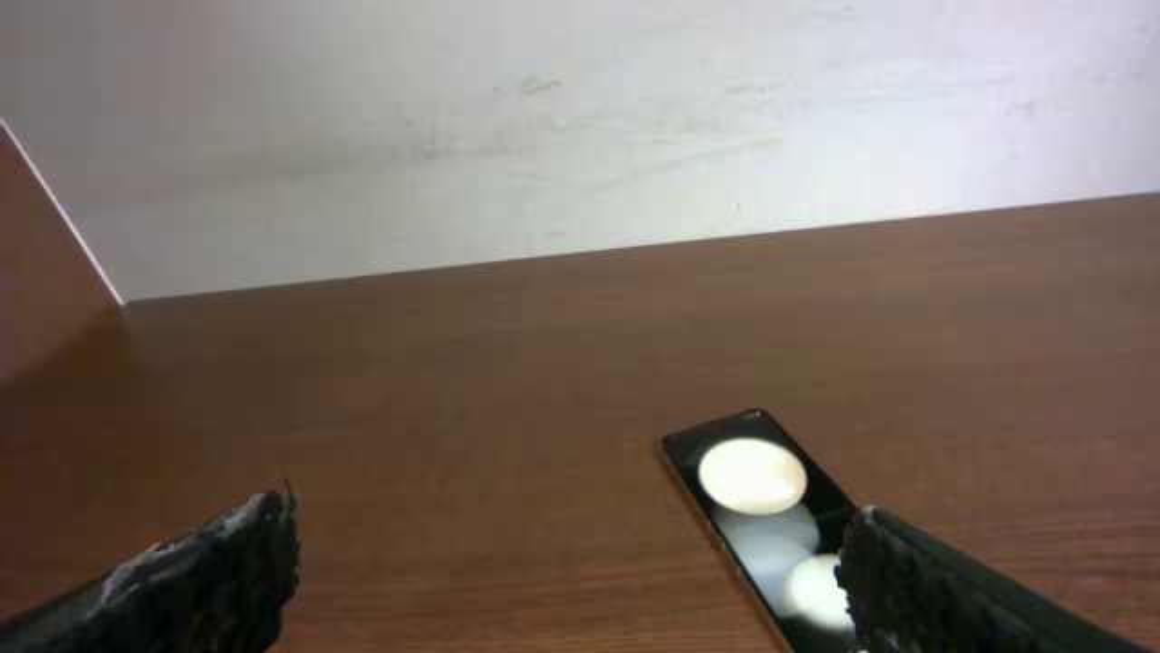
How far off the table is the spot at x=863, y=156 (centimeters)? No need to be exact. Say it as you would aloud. Seven centimetres.
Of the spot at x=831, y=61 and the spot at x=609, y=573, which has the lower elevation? The spot at x=609, y=573.
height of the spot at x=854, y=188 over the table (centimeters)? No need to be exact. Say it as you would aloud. Four centimetres.
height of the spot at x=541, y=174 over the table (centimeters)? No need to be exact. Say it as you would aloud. Nine centimetres.
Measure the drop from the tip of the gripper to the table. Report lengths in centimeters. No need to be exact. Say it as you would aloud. Seventeen centimetres.
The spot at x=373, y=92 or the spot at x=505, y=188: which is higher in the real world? The spot at x=373, y=92.
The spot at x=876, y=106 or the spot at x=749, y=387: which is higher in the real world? The spot at x=876, y=106.
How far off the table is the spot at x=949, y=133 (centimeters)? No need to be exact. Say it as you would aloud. Eight centimetres.
